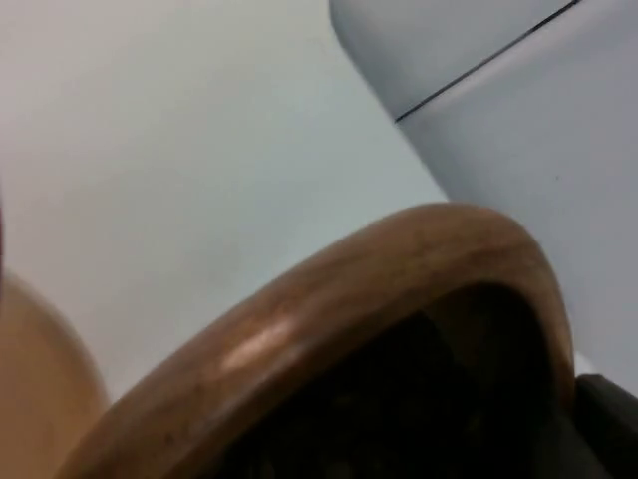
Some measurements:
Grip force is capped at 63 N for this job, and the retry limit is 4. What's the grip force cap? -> 63 N
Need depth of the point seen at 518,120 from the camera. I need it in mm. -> approx. 484 mm
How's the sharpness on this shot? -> Soft and blurry
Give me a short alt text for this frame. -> A blurry close-up of a curved brown rim around a dark area, against pale flat surfaces.
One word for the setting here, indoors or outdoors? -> Indoors
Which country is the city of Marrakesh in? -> Morocco
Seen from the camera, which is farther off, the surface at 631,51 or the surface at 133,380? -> the surface at 631,51
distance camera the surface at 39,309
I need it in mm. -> approx. 328 mm
